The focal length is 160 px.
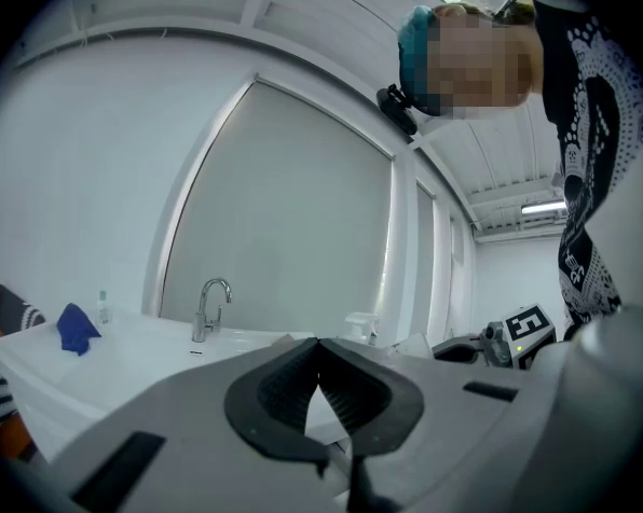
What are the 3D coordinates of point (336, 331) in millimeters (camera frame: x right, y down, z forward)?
(108, 545, 1111)

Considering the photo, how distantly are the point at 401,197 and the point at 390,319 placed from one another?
3.875 ft

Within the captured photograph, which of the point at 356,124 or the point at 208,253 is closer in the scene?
the point at 208,253

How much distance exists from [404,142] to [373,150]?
450mm

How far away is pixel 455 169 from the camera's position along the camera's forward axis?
1910mm

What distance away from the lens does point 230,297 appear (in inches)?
19.10

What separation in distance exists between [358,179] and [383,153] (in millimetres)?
669

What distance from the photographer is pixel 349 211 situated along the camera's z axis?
124.6 cm

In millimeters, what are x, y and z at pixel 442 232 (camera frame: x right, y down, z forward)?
(1747, -357, 2032)

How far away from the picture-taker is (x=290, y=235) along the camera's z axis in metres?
0.977

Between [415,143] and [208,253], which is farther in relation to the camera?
[415,143]

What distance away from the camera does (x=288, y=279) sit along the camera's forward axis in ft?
3.117

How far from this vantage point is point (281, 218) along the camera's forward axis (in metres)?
0.951

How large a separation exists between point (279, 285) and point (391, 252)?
1.070 metres

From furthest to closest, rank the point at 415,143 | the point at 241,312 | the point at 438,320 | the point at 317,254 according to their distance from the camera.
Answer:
the point at 438,320, the point at 415,143, the point at 317,254, the point at 241,312

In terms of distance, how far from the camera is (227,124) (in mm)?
792

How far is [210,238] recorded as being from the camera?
0.739 metres

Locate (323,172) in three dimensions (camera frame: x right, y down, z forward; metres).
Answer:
(0.014, -0.627, 1.143)

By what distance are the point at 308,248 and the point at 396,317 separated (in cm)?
95.1

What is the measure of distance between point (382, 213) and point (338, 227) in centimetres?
58.3

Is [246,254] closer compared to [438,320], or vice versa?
[246,254]

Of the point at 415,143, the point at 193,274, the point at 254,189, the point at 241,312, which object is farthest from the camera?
the point at 415,143

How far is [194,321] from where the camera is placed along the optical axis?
0.483 m
